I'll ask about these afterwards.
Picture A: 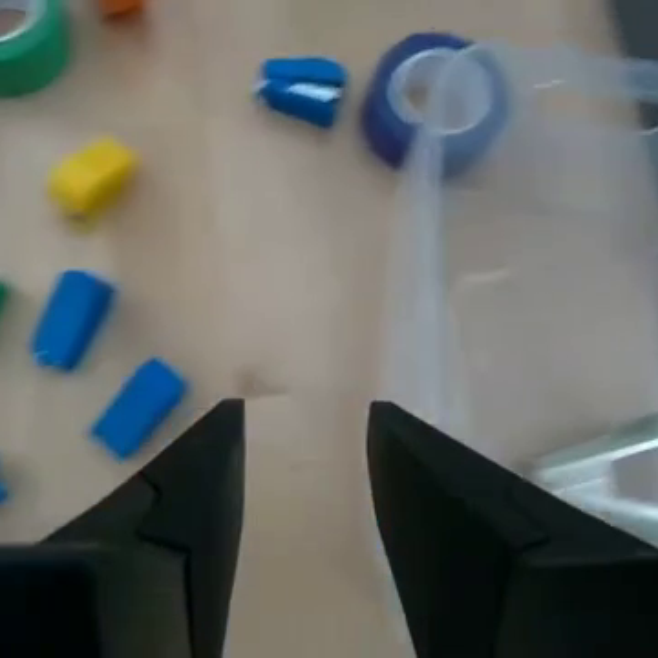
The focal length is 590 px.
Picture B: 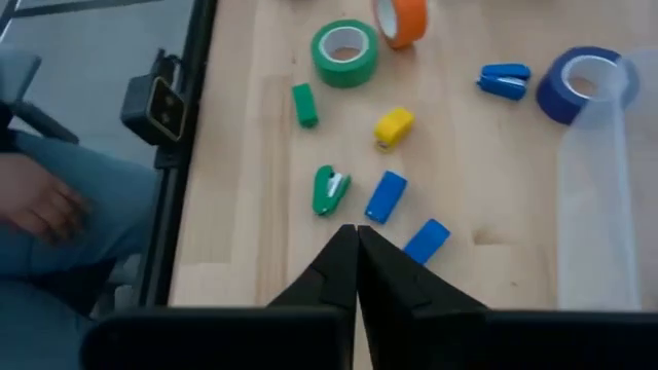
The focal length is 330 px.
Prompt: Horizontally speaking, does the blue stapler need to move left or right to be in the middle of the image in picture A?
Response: right

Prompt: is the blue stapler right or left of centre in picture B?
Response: right

